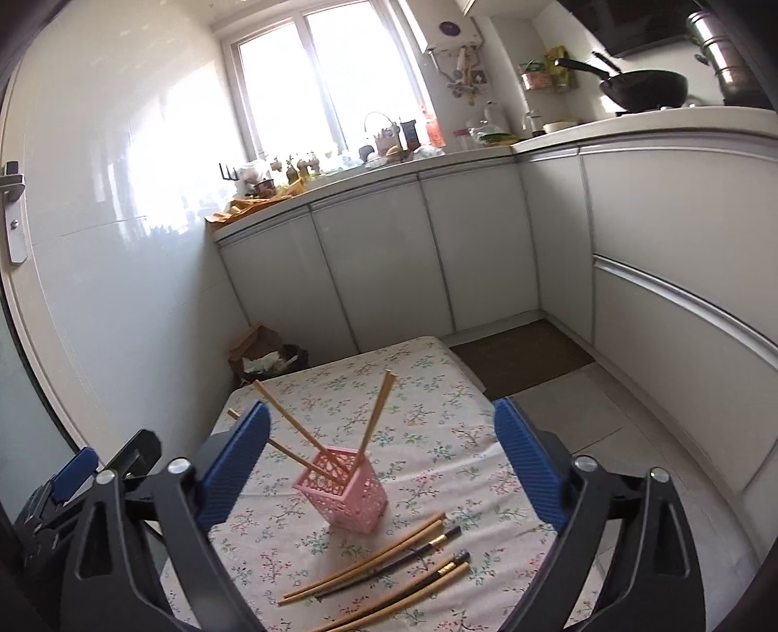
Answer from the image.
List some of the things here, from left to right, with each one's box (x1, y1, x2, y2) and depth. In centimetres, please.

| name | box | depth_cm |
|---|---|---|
| orange cloth | [205, 180, 305, 229] | 115.3 |
| pink plastic basket | [293, 447, 388, 534] | 30.3 |
| black chopstick | [314, 525, 461, 601] | 28.9 |
| orange plastic bottle | [422, 105, 446, 148] | 138.1 |
| brown floor mat | [452, 320, 593, 400] | 105.4 |

